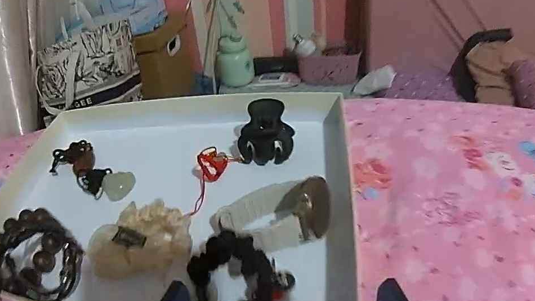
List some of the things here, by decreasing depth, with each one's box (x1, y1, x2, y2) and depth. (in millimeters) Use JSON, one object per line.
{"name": "green jar", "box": [216, 34, 255, 87], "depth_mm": 1021}
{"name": "pink plastic basket", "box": [298, 43, 362, 86], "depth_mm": 983}
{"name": "brown cardboard box", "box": [133, 11, 195, 99], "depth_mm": 867}
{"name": "black and white bag", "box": [35, 3, 142, 125], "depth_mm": 660}
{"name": "red heart pendant", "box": [197, 147, 229, 183], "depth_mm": 299}
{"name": "green jade pendant", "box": [102, 172, 136, 201], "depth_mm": 295}
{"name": "beige hair scrunchie", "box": [88, 199, 191, 280], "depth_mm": 225}
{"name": "white wristwatch", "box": [211, 176, 330, 254], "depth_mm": 224}

